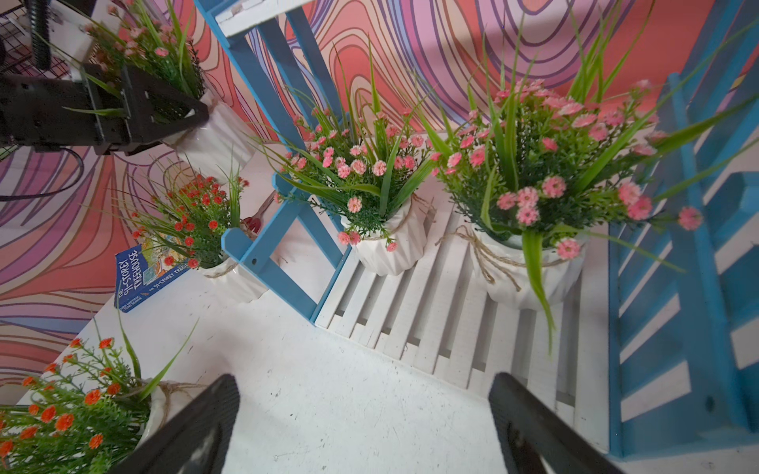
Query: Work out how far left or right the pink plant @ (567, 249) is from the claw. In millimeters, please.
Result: right: 105 millimetres
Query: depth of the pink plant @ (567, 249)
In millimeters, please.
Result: 140 millimetres
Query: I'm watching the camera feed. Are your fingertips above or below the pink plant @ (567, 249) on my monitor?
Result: below
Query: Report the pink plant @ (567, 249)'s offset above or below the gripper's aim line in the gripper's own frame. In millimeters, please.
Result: up: 20 millimetres
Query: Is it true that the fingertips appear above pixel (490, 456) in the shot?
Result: yes
